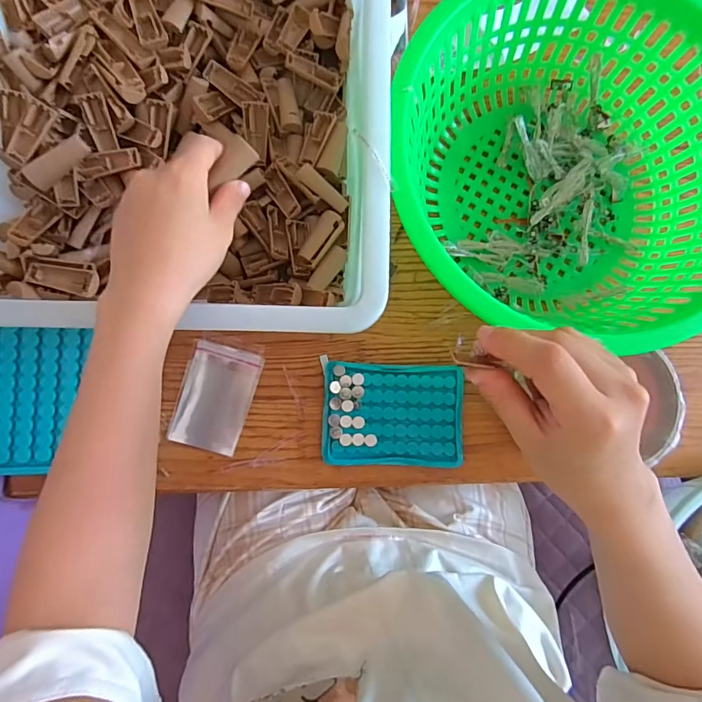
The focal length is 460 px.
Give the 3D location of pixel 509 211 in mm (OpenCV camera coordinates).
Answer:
(163, -143, 468)

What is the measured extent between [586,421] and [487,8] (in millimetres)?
372

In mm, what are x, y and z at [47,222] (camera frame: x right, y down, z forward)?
(-244, -104, 388)

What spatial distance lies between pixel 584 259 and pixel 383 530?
333 mm

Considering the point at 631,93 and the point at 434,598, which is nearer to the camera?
the point at 434,598

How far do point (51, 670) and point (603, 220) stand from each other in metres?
0.548

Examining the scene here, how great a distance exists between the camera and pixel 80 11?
390 millimetres

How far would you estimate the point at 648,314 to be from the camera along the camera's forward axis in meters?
0.381

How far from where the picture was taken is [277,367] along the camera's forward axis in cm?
44.7

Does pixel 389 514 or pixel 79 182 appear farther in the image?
pixel 389 514

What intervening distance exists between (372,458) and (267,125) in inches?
12.26

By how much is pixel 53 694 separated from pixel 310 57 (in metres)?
0.487

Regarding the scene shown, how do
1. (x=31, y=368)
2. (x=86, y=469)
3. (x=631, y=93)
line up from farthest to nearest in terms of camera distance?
1. (x=631, y=93)
2. (x=31, y=368)
3. (x=86, y=469)

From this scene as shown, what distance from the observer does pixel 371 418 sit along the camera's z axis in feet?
1.425

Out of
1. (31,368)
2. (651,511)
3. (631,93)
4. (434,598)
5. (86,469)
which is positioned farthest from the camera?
(631,93)

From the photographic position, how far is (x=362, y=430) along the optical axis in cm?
43.0

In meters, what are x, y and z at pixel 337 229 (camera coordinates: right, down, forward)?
(-0.011, -0.107, 0.408)

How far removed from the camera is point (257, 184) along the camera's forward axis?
1.353 feet

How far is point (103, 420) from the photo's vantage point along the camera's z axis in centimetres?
27.8

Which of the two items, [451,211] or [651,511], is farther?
[451,211]

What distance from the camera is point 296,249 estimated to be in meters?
0.410

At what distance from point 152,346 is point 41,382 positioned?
0.171 m

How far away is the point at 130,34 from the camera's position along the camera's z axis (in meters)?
0.390
